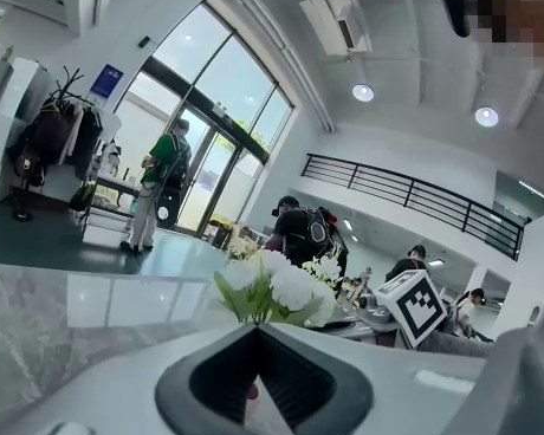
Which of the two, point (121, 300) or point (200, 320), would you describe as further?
point (200, 320)

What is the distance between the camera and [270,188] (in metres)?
4.737

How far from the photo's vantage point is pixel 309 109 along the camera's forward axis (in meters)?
4.858

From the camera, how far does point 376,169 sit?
4.298 meters

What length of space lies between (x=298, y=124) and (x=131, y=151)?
4.116 m

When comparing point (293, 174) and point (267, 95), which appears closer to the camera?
point (267, 95)

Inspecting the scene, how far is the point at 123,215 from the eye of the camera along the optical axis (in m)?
1.889

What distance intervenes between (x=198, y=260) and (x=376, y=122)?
577.3cm

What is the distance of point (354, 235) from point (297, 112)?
442.5 centimetres

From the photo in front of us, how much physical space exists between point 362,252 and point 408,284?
21.271 ft

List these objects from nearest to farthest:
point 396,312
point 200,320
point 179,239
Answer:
point 396,312, point 200,320, point 179,239

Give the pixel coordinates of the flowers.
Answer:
(274, 284)

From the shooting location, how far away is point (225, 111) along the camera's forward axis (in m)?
3.334

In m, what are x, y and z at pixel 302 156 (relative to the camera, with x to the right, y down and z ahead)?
(0.913, -1.830, 5.279)

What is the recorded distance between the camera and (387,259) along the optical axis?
17.478 ft

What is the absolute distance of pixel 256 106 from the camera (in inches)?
153.72

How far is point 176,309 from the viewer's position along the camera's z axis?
40.7 cm

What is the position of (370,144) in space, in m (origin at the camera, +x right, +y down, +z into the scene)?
(2.731, -2.031, 4.561)
